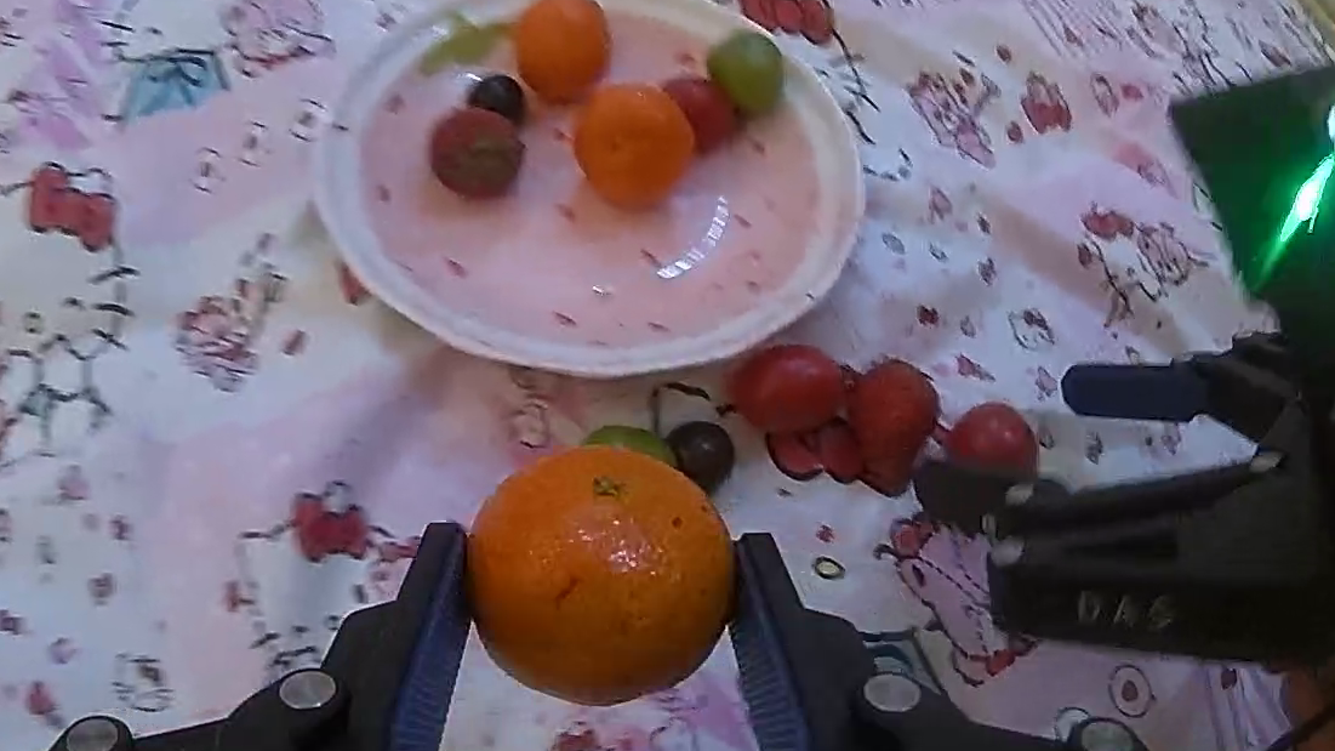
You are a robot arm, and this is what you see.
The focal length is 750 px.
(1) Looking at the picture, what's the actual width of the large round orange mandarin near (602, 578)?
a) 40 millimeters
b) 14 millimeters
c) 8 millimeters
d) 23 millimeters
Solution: a
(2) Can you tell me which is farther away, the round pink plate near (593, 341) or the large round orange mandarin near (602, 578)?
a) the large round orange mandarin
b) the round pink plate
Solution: b
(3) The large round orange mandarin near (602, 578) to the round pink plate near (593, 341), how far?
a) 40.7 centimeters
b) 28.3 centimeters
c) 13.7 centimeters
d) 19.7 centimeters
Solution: c
